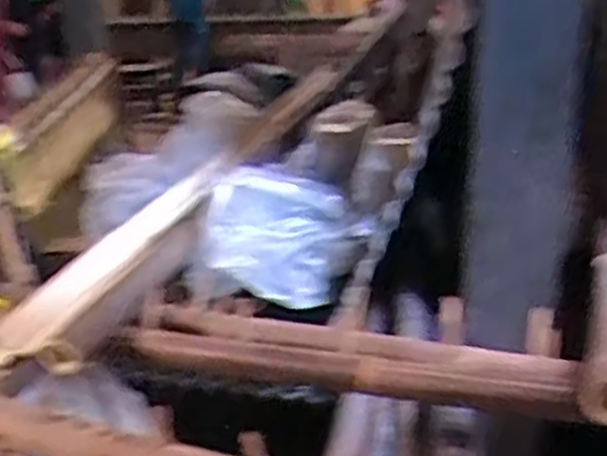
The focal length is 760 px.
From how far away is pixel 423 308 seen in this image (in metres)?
1.733

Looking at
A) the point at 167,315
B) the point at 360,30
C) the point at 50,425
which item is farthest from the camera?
the point at 360,30

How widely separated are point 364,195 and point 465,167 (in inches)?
8.59

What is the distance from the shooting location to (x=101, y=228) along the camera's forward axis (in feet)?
6.583

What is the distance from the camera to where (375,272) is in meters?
1.620

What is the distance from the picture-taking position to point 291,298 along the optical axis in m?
1.590

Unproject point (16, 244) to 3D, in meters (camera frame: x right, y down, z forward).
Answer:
(-0.779, 0.044, 2.040)

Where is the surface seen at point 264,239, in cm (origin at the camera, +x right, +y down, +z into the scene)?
(-7.8, 2.3, 153.6)

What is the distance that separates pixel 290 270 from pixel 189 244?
0.219 metres

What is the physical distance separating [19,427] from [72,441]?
9.0cm

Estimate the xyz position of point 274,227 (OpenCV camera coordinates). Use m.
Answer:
(-0.058, -0.001, 1.534)

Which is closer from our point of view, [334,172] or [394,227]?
[394,227]

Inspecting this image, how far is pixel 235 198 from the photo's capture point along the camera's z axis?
147.6 centimetres

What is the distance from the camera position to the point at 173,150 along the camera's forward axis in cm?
203.2

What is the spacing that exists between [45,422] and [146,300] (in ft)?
1.085

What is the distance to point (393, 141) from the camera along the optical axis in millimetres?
1477

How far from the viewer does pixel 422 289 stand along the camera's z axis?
1.738 meters

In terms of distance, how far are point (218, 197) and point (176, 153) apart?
1.964 feet

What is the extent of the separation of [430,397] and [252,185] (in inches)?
21.14

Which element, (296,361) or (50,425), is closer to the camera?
(50,425)

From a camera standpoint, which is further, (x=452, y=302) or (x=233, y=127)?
(x=233, y=127)

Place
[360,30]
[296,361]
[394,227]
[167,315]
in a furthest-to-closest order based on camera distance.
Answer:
[360,30], [394,227], [167,315], [296,361]

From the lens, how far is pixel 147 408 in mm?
2038
